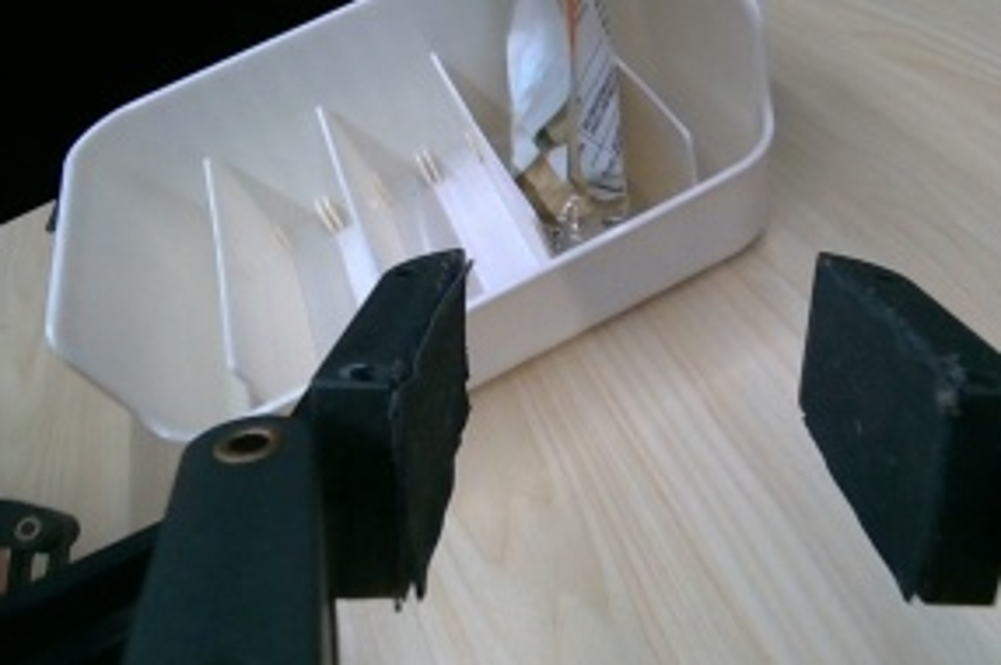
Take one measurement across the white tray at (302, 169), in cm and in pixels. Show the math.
True span ≈ 23.1 cm
Opposite edges: (61, 352), (761, 39)
Span in the image = √((761 - 61)² + (352 - 39)²) = 767 px
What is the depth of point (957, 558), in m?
0.074
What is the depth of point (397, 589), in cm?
7.5
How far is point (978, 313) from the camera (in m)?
0.248
